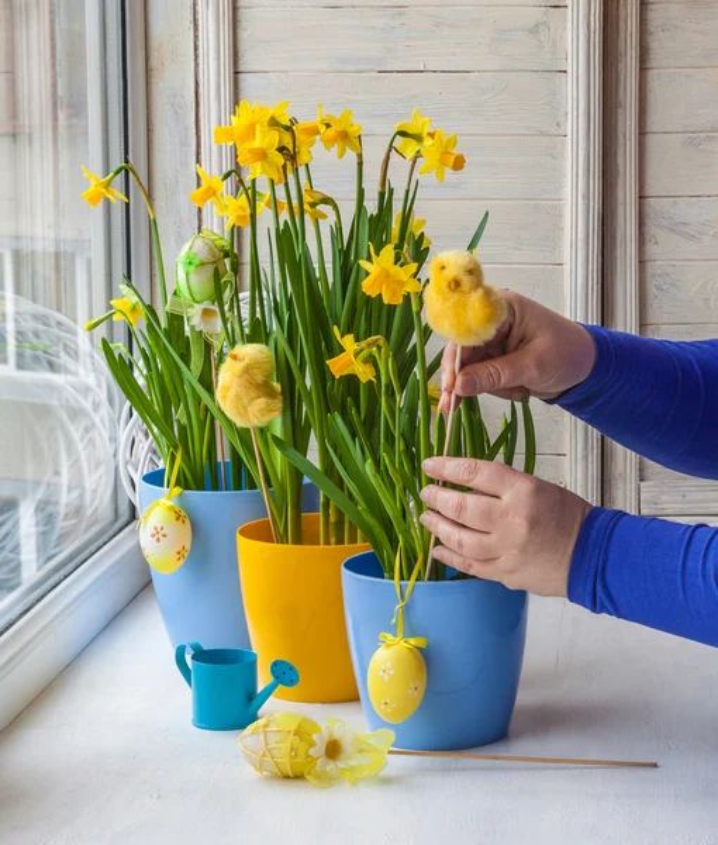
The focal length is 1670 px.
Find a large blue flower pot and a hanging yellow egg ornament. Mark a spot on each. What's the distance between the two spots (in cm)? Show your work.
Large blue flower pot: pixel (451, 652), depth: about 107.4 cm
Hanging yellow egg ornament: pixel (397, 662), depth: about 105.5 cm
Gap across the image: about 3.5 cm
Depth gap = 107.4 - 105.5 = 1.9 cm
Distance = sqrt(gap across the image^2 + depth gap^2) = sqrt(3.5^2 + 1.9^2) = 4.0 cm
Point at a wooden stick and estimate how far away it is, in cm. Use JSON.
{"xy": [518, 759], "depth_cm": 108.3}
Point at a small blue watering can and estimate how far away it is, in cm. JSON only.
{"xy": [227, 685], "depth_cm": 113.5}
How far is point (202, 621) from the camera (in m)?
1.25
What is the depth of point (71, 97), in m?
1.49
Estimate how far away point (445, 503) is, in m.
1.05
